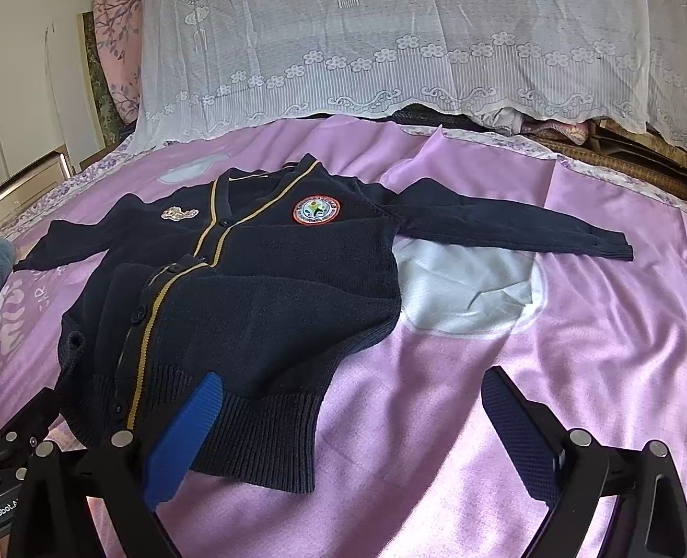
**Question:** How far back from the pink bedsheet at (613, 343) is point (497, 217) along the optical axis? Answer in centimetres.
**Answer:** 14.5 cm

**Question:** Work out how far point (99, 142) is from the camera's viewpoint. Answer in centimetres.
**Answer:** 121.6 cm

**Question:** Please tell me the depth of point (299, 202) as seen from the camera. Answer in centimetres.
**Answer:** 35.7 cm

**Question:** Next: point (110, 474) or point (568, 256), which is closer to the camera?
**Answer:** Point (110, 474)

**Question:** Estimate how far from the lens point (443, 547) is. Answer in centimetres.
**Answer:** 10.8 cm

